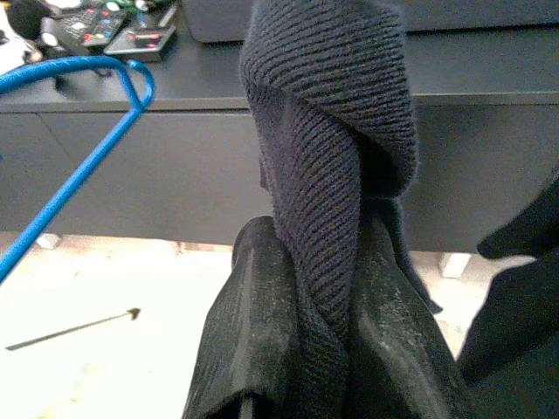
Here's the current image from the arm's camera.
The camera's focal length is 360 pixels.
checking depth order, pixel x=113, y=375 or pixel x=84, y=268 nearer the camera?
pixel x=113, y=375

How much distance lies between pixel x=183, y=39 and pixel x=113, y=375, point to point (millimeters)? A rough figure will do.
758 mm

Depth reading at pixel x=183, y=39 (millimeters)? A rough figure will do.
596 mm

